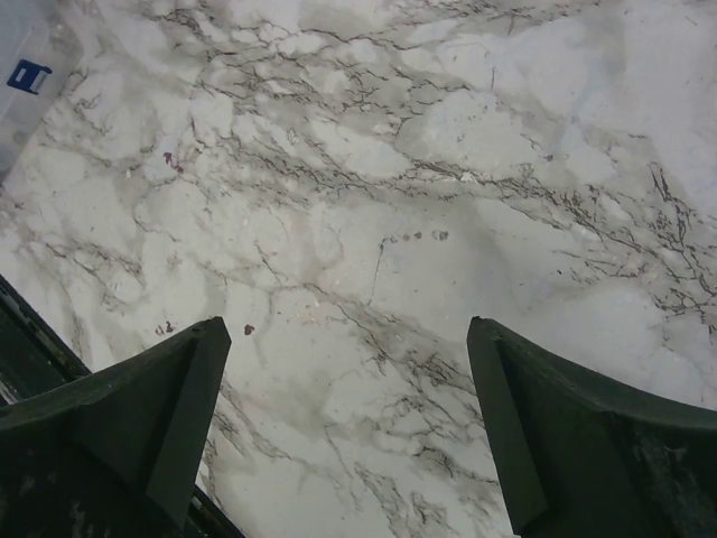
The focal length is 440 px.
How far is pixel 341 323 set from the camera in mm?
294

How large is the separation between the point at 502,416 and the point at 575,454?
0.133ft

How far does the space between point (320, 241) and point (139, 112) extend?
19.8cm

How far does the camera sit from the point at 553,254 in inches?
9.49

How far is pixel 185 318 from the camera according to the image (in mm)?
348

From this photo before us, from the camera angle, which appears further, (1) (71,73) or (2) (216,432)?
(1) (71,73)

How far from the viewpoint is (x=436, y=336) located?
0.884 feet

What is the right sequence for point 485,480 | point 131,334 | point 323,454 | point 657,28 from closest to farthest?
point 657,28 → point 485,480 → point 323,454 → point 131,334

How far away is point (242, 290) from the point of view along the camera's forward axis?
1.064ft

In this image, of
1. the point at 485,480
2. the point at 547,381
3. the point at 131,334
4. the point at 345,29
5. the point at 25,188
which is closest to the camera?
the point at 547,381

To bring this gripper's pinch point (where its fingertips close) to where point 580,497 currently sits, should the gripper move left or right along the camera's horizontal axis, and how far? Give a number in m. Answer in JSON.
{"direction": "right", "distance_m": 0.043}

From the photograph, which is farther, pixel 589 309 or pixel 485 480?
pixel 485 480

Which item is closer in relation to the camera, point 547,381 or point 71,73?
point 547,381

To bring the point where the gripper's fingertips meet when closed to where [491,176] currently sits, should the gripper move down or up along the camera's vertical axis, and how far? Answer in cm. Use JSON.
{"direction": "up", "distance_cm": 7.4}

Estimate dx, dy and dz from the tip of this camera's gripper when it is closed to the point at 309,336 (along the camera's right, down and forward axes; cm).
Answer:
(-3.0, 2.5, 15.5)

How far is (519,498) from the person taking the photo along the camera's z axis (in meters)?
0.10

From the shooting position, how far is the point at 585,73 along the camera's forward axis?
0.756 ft

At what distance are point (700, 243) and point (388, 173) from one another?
17.0 centimetres

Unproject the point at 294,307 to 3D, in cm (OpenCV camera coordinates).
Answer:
(-4.7, 2.5, 30.7)

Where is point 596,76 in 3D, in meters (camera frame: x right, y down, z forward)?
(0.124, -0.103, 0.229)

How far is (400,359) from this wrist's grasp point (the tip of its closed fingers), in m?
0.14

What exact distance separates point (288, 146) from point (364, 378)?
0.544ft

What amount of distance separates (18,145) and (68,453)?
1.519ft

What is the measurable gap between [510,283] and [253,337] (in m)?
0.18

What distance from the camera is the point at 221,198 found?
12.89 inches

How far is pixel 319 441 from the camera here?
305mm

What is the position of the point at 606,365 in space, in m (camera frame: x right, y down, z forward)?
(0.131, 0.050, 0.234)
